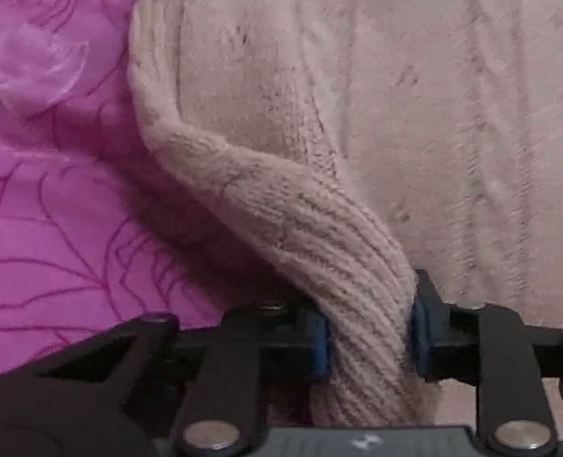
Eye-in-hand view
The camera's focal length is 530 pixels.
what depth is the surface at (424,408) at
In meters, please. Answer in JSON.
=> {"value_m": 0.114}
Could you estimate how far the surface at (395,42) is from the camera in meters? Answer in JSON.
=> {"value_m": 0.179}
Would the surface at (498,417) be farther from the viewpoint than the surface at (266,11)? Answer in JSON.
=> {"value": false}
